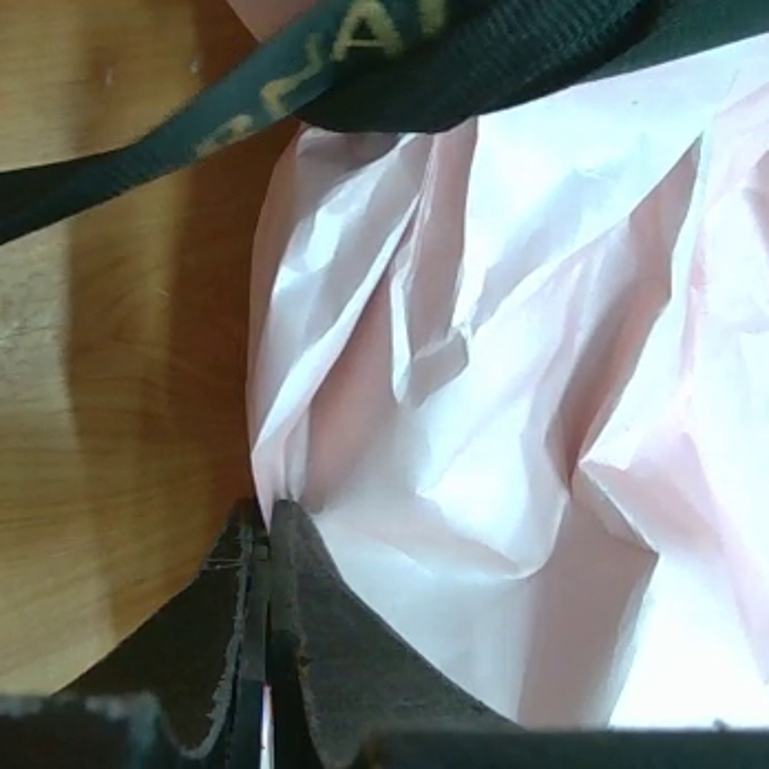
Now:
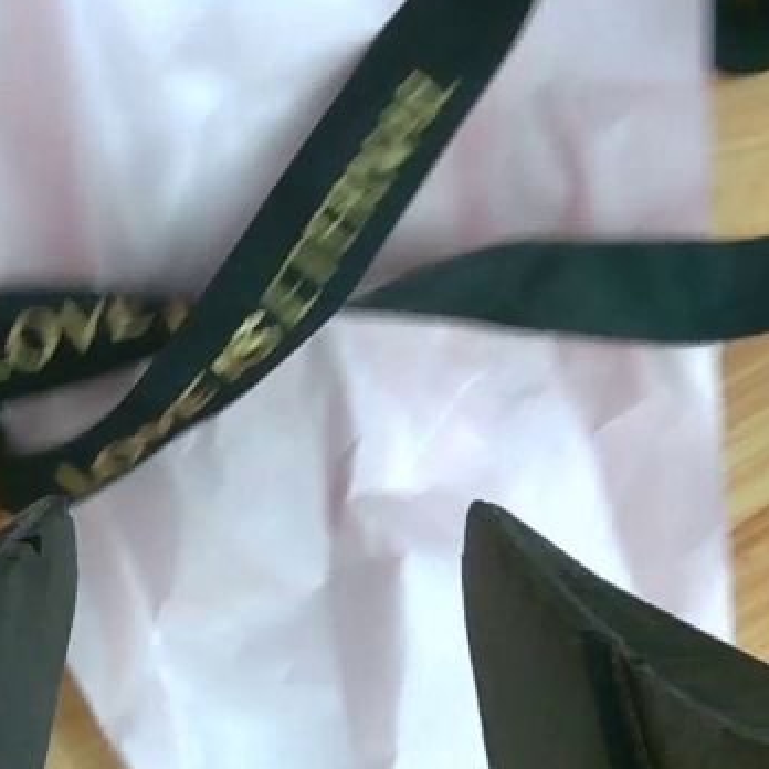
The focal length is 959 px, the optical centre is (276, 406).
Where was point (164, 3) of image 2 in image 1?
out of view
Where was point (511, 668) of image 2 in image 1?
on the gripper
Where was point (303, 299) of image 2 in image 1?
moved
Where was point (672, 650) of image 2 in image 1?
on the gripper
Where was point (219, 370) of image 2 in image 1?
moved
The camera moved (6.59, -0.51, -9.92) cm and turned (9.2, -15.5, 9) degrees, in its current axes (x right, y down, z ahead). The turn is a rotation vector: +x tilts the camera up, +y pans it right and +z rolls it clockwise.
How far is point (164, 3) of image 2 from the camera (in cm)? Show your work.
Same point in image 1: out of view, so can't triangulate
Depth by eye ≈ 18.2 cm
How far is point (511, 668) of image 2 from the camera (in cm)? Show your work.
Same point in image 1: it moves with the camera, so can't triangulate
Depth by eye ≈ 11.9 cm
